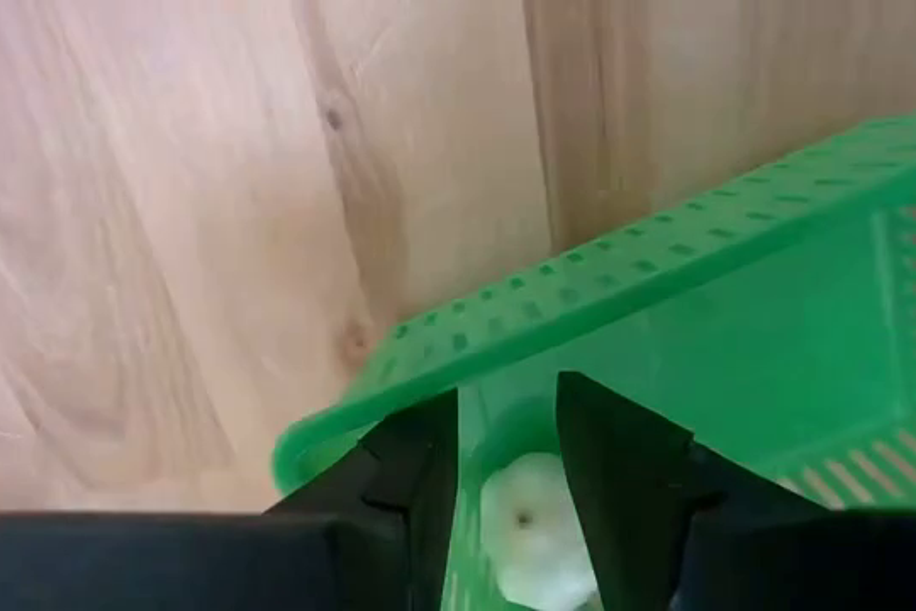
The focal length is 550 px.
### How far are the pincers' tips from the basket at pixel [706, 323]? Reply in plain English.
Straight-line range from the fingertips to the basket at pixel [706, 323]: 6.8 centimeters.

